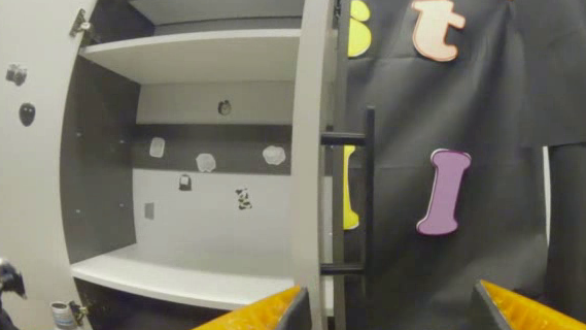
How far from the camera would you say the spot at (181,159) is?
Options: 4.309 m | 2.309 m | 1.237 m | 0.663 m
0.663 m

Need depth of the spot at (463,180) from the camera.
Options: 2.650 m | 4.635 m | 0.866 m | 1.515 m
0.866 m

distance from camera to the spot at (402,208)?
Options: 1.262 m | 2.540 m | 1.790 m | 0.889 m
0.889 m

